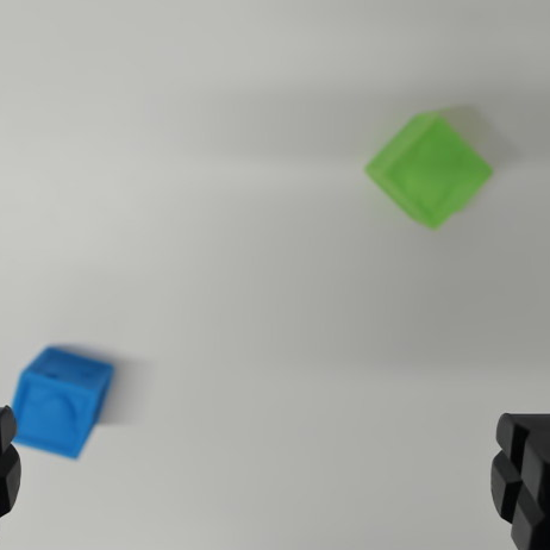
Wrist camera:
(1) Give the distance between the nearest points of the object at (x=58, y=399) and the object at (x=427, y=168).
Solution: Approximately 239 mm.
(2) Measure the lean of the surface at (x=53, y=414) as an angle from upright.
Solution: Approximately 88°.
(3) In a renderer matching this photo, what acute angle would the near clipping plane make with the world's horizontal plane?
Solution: Approximately 13°.
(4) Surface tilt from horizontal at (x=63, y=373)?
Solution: Approximately 89°.
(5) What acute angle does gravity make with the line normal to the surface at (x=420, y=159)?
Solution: Approximately 5°.
